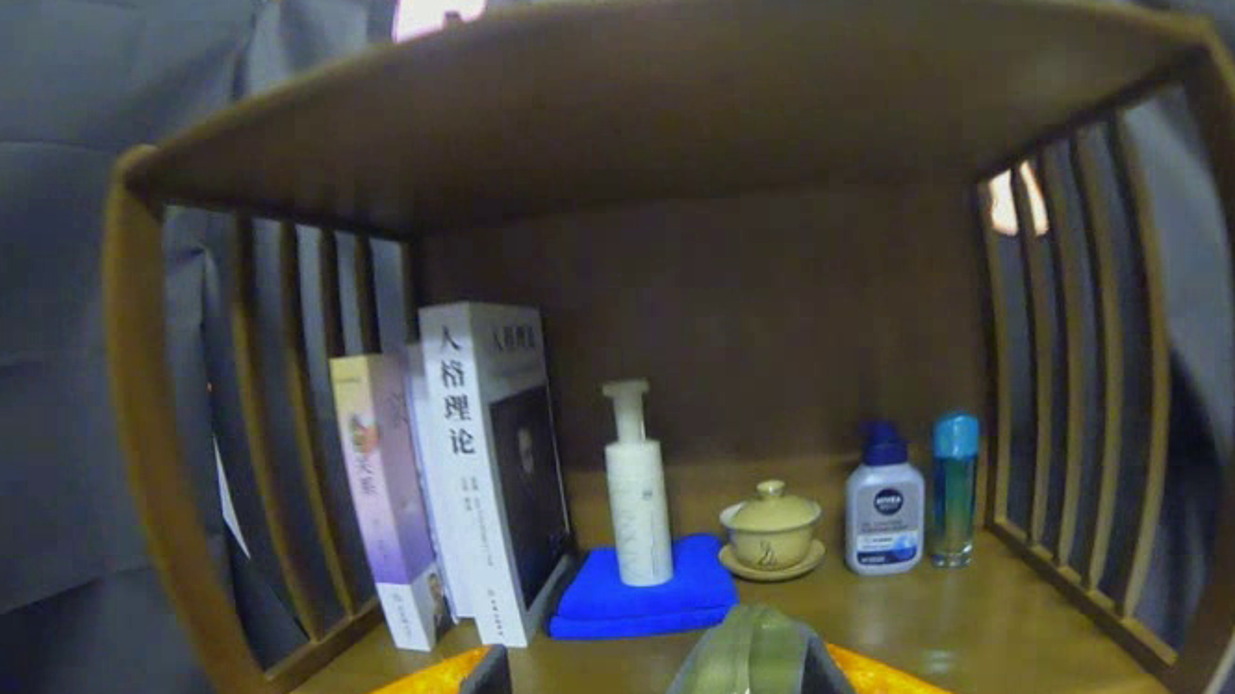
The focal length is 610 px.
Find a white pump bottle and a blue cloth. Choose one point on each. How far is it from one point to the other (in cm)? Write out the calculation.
White pump bottle: at (638, 481), depth ≈ 45.3 cm
Blue cloth: at (605, 607), depth ≈ 40.8 cm
Difference in the image plane ≈ 10.1 cm
Depth difference = 45.3 - 40.8 = 4.5 cm
Straight-line distance = √(difference in the image plane² + depth difference²) = √(10.1² + 4.5²) = 11.1 cm
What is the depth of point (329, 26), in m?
0.815
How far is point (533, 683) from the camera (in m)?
0.342
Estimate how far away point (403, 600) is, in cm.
37.7
